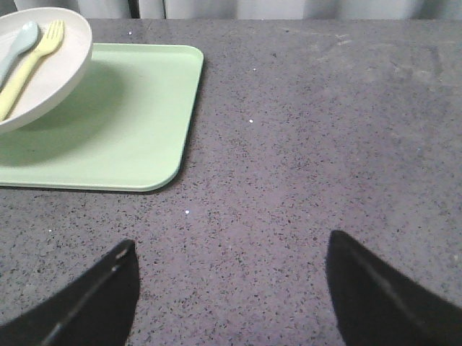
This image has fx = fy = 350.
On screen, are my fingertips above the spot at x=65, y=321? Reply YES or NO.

YES.

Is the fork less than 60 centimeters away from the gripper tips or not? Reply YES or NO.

YES

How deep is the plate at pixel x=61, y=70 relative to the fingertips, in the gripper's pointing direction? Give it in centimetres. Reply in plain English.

The along-axis distance from the fingertips to the plate at pixel x=61, y=70 works out to 30.5 centimeters.

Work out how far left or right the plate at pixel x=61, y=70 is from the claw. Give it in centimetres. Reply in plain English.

Measured sideways from the fingers, the position of the plate at pixel x=61, y=70 is 18.8 centimeters left.

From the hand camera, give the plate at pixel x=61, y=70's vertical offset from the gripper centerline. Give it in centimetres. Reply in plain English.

In the wrist camera image, the vertical offset of the plate at pixel x=61, y=70 from the gripper's pointing line is 3.0 centimeters up.

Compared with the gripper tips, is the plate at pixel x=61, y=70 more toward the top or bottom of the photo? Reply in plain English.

The plate at pixel x=61, y=70 is nearer the top of the photo than the gripper tips.

